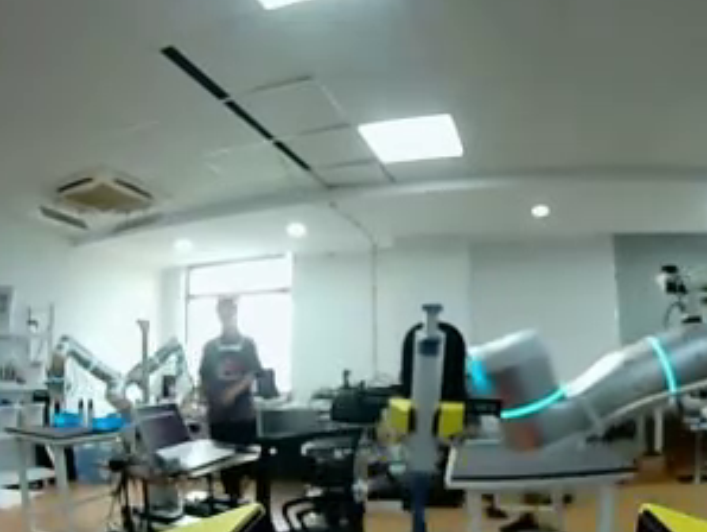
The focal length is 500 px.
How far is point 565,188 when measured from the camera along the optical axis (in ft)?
12.348

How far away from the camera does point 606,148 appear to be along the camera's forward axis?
10.618 ft

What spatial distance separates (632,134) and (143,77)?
9.928 ft

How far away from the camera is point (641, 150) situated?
3.173 meters

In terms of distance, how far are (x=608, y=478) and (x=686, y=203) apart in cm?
339.7

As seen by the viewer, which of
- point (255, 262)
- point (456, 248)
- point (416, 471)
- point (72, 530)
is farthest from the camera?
point (255, 262)

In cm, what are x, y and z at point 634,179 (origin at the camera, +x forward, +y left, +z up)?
(345.4, -214.3, 73.5)

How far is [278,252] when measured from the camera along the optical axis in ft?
19.149

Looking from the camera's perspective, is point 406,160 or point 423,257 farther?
point 423,257

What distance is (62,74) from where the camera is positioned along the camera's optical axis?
88.32 inches

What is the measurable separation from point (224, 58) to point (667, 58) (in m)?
2.245

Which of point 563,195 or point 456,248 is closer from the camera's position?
point 563,195

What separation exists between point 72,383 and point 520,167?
3.455 meters

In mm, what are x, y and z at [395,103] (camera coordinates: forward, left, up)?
(2844, -215, 954)

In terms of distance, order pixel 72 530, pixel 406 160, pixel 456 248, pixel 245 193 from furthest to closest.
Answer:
pixel 456 248
pixel 245 193
pixel 406 160
pixel 72 530

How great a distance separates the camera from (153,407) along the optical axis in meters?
2.248

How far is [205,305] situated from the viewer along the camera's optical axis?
618.7 centimetres

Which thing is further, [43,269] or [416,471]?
[43,269]

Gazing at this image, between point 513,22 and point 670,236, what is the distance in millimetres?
3953

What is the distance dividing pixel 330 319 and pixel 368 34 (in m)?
3.796

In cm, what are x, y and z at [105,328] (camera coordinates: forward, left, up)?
(533.3, 291.0, -63.0)

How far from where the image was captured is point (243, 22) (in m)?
2.086

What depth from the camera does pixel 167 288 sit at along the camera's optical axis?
6.318 metres
